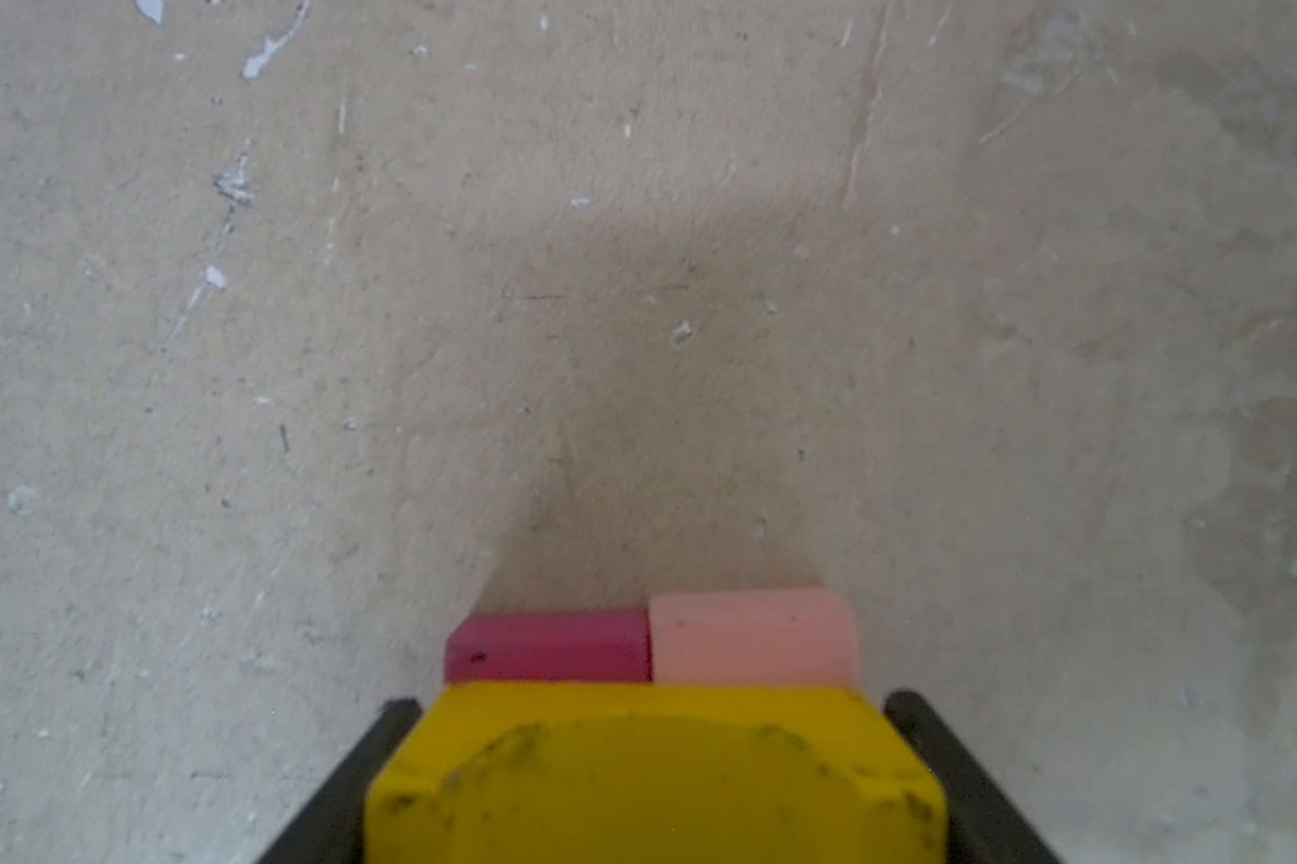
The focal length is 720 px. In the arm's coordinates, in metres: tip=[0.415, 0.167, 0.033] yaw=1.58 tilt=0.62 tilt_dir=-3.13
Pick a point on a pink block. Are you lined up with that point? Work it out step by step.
Pink block: at (725, 637)
Going straight down, the gripper lands at: (641, 690)
Error right in the image ≈ 0.012 m
Error up in the image ≈ 0.011 m
Image right, in the arm's axes = (cos(yaw), sin(yaw)) = (cos(1.58), sin(1.58)) = (-0.009, 1.000)
Image up, in the arm's axes = (-sin(yaw), cos(yaw)) = (-1.000, -0.009)
Move = error right × image right + error up × image up = 0.012 × (-0.009, 1.000) + 0.011 × (-1.000, -0.009) = (-0.011, 0.012) m
Target = tip + move = (0.415, 0.167) + (-0.011, 0.012) = (0.404, 0.179) m
Distance to move = √((-0.011)² + 0.012²) = 0.016 m
Lined up (within 0.02 m)? 0.016 < 0.02, so yes
